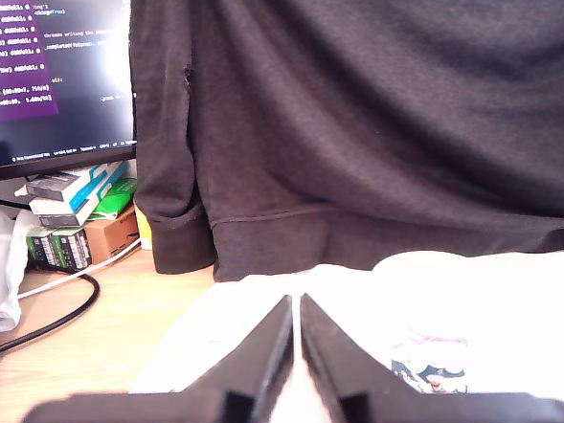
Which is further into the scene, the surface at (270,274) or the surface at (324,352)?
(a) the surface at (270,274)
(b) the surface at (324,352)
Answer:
(a)
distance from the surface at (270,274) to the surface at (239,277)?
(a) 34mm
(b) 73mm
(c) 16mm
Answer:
(a)
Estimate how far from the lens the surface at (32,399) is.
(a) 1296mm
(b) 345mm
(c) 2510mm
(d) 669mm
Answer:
(b)
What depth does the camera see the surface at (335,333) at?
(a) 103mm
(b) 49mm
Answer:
(a)
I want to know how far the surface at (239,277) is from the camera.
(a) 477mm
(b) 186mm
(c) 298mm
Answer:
(a)
